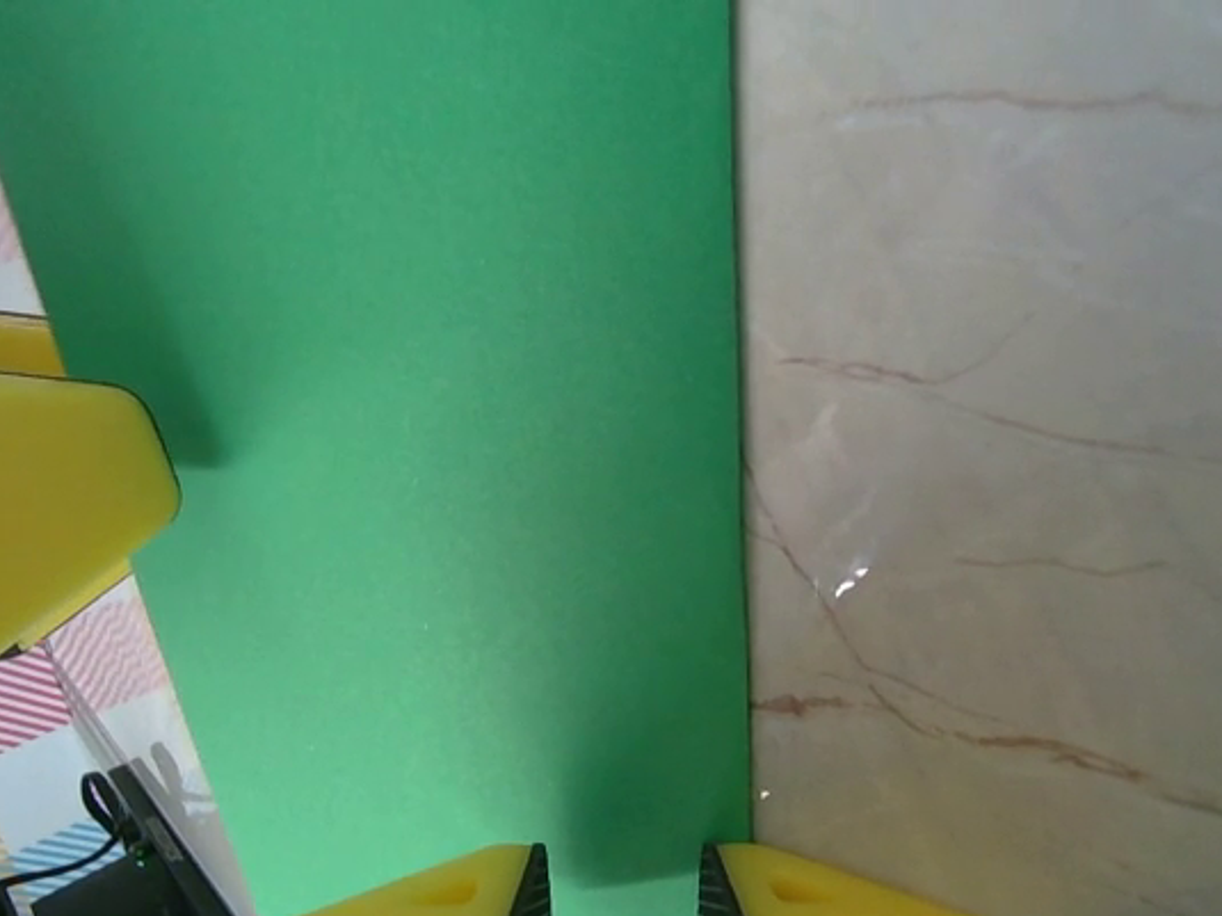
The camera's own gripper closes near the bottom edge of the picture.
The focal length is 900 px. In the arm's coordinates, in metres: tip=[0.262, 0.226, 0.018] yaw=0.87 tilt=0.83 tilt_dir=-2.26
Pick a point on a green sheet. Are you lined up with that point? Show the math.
Green sheet: at (400, 252)
Going straight down, the gripper lands at: (649, 872)
Gap right in the picture ~ -0.025 m
Gap up in the picture ~ 0.061 m
Picture right, in the arm's axes = (cos(yaw), sin(yaw)) = (cos(0.87), sin(0.87)) = (0.645, 0.764)
Picture up, in the arm's axes = (-sin(yaw), cos(yaw)) = (-0.764, 0.645)
Move = gap right * picture right + gap up * picture up = -0.025 * (0.645, 0.764) + 0.061 * (-0.764, 0.645) = (-0.063, 0.020) m
Target = tip + move = (0.262, 0.226) + (-0.063, 0.020) = (0.199, 0.246) m
Length of the move = sqrt((-0.063)**2 + 0.020**2) = 0.066 m
Lined up (within 0.02 m)? 0.066 >= 0.02, so no
